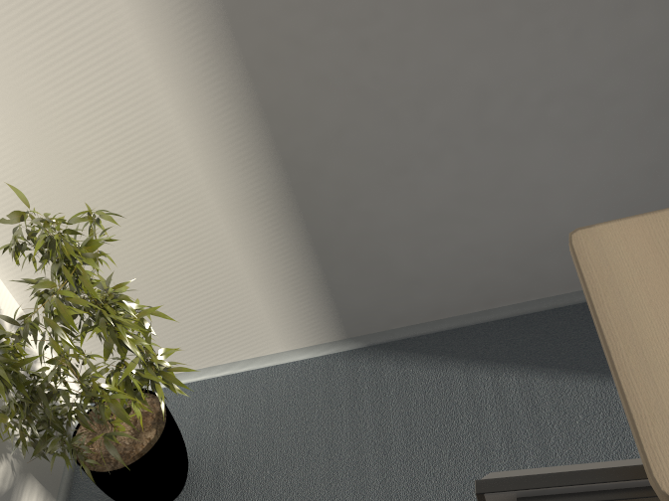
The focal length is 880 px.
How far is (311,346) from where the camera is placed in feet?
10.5

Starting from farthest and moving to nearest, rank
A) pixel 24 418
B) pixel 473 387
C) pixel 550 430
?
pixel 473 387 → pixel 550 430 → pixel 24 418

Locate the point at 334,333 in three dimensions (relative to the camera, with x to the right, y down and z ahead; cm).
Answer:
(0, 30, 315)

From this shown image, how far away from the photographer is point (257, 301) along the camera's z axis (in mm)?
3040

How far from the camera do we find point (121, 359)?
256 centimetres

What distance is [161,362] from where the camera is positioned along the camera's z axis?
2.57m

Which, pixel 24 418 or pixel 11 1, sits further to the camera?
pixel 24 418

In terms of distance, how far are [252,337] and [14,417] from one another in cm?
91

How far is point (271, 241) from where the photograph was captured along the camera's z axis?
287 cm

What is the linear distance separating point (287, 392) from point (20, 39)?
145cm

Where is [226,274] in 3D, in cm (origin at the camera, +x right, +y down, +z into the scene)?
(-36, 8, 296)

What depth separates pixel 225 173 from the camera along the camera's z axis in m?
2.69

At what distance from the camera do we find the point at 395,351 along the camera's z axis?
3.10 meters

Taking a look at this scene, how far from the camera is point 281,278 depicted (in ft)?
9.76

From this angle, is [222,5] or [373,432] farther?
[373,432]

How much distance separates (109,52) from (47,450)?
113 cm

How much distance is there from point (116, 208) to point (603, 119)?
4.89ft

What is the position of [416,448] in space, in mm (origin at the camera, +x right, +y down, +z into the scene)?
(258, 626, 2764)

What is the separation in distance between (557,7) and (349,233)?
0.92 metres

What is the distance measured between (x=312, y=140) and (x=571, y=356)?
3.61 ft

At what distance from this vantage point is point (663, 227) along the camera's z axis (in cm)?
111

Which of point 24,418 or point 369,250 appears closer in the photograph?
point 24,418

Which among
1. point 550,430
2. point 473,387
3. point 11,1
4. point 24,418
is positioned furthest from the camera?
point 473,387
